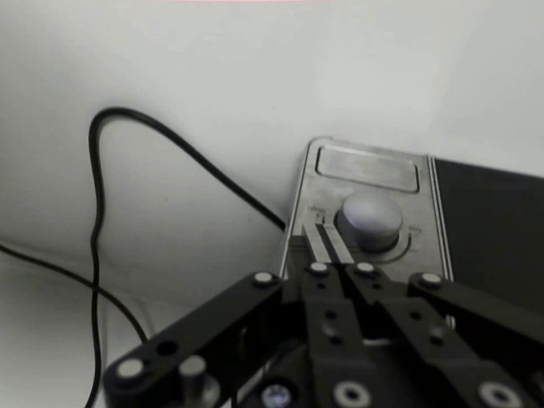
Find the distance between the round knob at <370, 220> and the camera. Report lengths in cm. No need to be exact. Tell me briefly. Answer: The depth is 20 cm.
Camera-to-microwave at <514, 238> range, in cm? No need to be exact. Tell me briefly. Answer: The microwave at <514, 238> sits about 21 cm away.
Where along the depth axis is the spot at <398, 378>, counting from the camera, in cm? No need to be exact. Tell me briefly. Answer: About 9 cm from the camera.
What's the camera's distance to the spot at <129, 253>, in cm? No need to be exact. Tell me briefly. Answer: I'd estimate 43 cm.
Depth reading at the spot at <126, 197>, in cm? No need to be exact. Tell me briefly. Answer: Roughly 37 cm.
